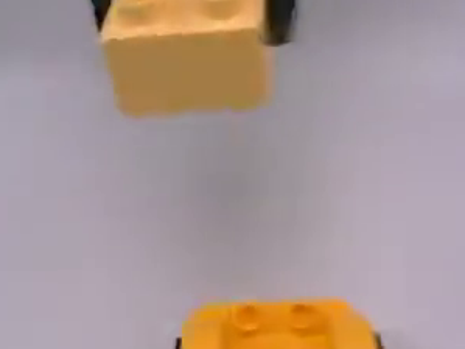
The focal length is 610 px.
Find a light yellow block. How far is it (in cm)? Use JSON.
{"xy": [184, 27], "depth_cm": 11.5}
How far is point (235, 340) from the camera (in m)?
0.173
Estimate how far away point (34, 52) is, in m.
0.298
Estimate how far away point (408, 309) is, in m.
0.207
